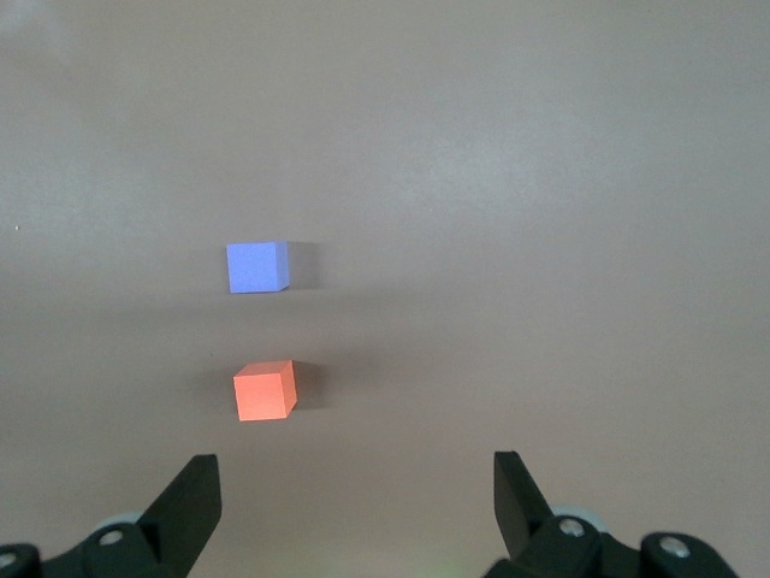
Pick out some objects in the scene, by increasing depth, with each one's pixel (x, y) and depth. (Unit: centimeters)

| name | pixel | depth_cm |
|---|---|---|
| blue cube | [261, 266] | 56.1 |
| orange cube | [262, 390] | 59.0 |

